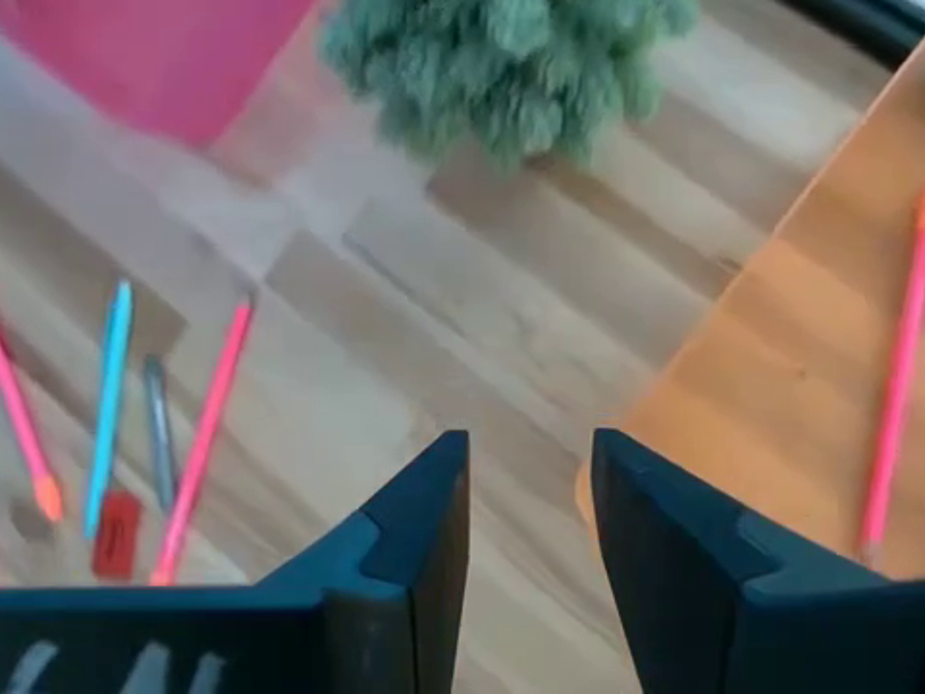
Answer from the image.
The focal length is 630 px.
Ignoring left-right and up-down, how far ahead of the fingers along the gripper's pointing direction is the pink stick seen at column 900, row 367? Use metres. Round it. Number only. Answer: 0.17
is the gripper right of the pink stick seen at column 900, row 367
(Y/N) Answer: N
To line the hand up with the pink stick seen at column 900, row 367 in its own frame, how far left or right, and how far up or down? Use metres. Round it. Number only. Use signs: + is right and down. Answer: 0.19, 0.06
